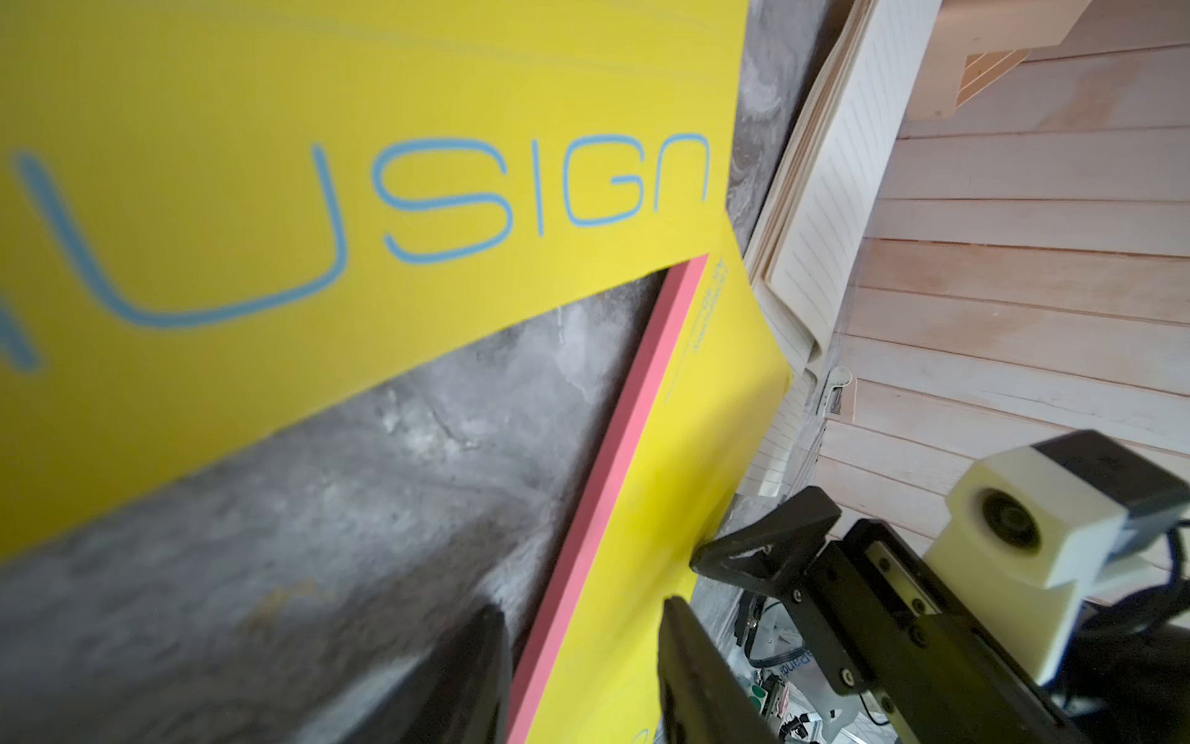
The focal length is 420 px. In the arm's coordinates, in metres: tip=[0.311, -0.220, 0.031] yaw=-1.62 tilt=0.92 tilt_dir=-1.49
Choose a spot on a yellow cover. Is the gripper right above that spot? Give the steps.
Yellow cover: at (307, 190)
Spot straight below the gripper: (533, 581)
Offset right in the picture: about -0.038 m
Offset up in the picture: about 0.082 m
Picture right, in the arm's axes = (cos(yaw), sin(yaw)) = (cos(-1.62), sin(-1.62)) = (-0.049, -0.999)
Picture up, in the arm's axes = (-sin(yaw), cos(yaw)) = (0.999, -0.049)
Move = offset right * picture right + offset up * picture up = -0.038 * (-0.049, -0.999) + 0.082 * (0.999, -0.049) = (0.084, 0.034) m
Goal = tip + move = (0.311, -0.220) + (0.084, 0.034) = (0.395, -0.186) m
Distance to move = sqrt(0.084^2 + 0.034^2) = 0.091 m
Lined up (within 0.02 m)? 0.091 >= 0.02, so no
